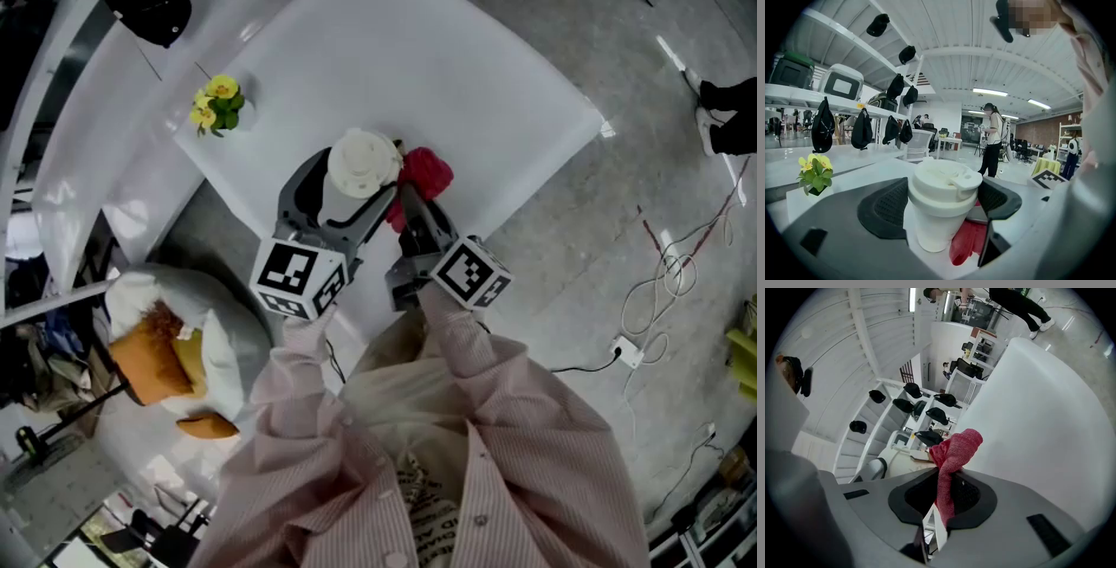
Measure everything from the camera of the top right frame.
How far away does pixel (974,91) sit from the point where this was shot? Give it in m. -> Around 2.549m
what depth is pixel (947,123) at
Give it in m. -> Around 4.633m
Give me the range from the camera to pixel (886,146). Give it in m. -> Around 1.067m
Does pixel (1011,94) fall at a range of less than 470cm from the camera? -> Yep
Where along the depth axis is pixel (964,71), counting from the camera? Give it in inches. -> Around 85.2in
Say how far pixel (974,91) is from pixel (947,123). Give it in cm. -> Around 236.9cm
